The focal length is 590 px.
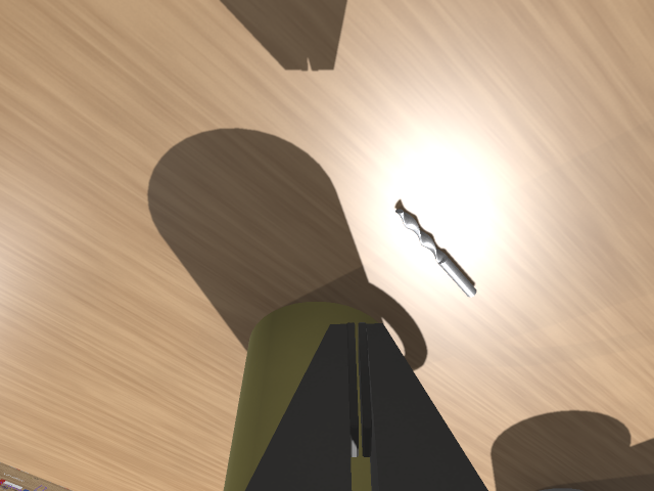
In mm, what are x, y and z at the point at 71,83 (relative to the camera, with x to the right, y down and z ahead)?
(-81, -51, 186)

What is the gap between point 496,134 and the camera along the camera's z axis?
0.19 meters

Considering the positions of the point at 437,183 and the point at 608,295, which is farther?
the point at 608,295

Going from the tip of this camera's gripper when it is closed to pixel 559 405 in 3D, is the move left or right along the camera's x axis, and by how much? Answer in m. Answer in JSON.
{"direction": "right", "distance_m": 0.108}

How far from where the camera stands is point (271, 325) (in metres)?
0.25

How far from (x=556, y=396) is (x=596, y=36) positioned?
0.18 metres

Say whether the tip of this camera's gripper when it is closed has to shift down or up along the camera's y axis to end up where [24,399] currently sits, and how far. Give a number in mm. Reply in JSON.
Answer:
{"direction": "down", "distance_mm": 55}

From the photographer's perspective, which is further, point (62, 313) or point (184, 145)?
point (62, 313)

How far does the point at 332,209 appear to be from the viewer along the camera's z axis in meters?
0.21

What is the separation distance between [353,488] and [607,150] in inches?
5.49

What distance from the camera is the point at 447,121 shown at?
0.623ft

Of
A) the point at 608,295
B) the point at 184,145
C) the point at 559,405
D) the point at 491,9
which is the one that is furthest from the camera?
the point at 559,405

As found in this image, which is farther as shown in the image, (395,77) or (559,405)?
(559,405)

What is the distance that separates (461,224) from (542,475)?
0.20m

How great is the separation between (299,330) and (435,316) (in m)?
0.06

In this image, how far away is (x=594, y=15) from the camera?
16.6 centimetres

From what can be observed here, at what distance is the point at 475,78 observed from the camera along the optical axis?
18.0 centimetres

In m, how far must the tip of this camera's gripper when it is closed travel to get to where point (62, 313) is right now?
0.16

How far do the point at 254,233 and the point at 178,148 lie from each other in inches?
1.73

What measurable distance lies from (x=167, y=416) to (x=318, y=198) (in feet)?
0.55

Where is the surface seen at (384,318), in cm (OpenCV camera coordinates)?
(2.5, 3.2, 25.4)

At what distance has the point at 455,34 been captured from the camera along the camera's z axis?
6.73 inches

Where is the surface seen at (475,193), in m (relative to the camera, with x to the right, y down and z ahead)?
(0.053, -0.018, 0.208)

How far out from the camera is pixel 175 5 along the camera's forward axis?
0.17 meters

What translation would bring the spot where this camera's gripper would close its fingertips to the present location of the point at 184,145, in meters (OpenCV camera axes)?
(-0.057, -0.059, 0.039)

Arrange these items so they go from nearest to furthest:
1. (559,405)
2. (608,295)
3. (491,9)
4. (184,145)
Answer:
1. (491,9)
2. (184,145)
3. (608,295)
4. (559,405)

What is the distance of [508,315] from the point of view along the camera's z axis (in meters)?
0.25
